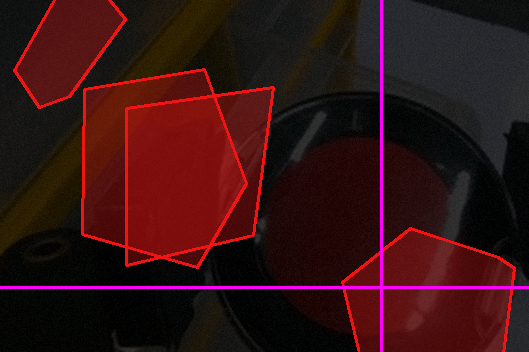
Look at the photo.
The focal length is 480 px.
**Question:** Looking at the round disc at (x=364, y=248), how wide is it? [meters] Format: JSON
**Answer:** {"result_m": 0.030}

